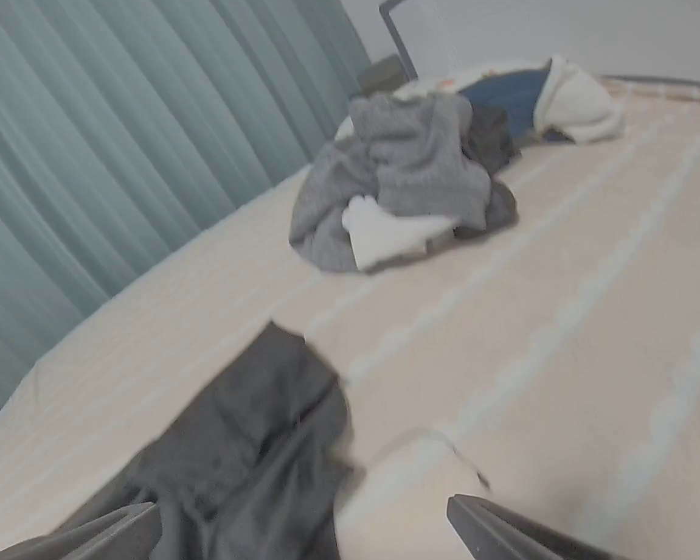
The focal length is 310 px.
### what is distance of the spot at (415, 176) to the camera
(A) 128 millimeters
(B) 261 millimeters
B

### In this picture, how far from the camera is the spot at (425, 465)?
(A) 131 millimeters
(B) 271 millimeters
A

### Guess how far the spot at (168, 413) is from the lens.
(A) 239 millimeters
(B) 869 millimeters
(C) 456 millimeters
(D) 126 millimeters
A

### Which one is more in the foreground, the spot at (194, 186) or the spot at (433, 344)?
(A) the spot at (194, 186)
(B) the spot at (433, 344)
B

### How far away does the spot at (81, 201) sit from the point where this was shot?
(A) 696 millimeters
(B) 2852 millimeters
(C) 1783 millimeters
(D) 1114 millimeters
D

### Find the depth of the spot at (506, 326).
(A) 91 millimeters
(B) 187 millimeters
(C) 44 millimeters
B

